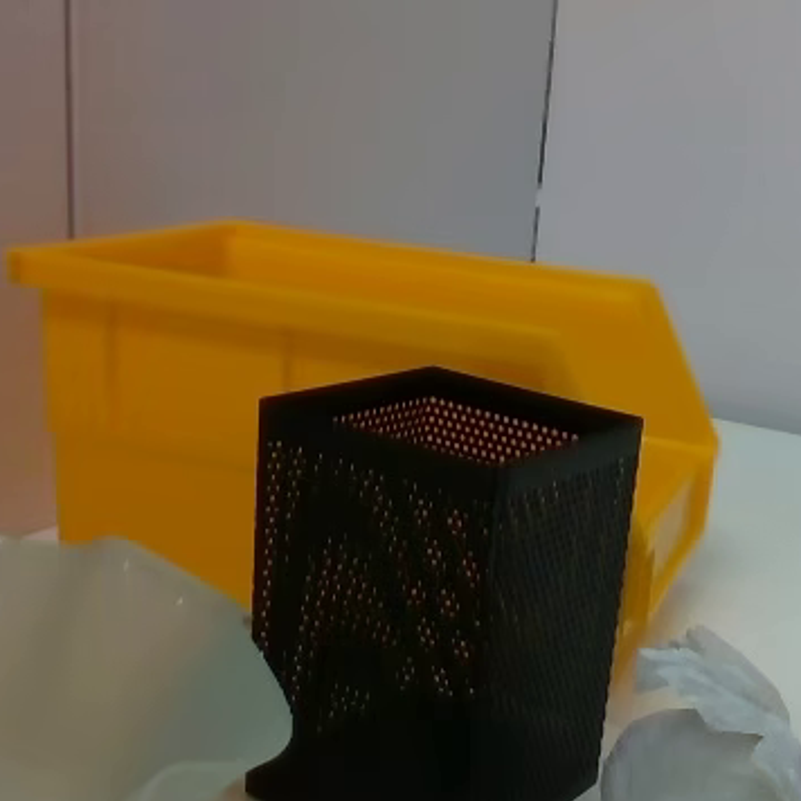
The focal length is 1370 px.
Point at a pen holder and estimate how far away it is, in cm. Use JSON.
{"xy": [444, 511], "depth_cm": 30.4}
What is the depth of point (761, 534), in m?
0.635
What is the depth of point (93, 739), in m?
0.352
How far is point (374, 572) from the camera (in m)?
0.319
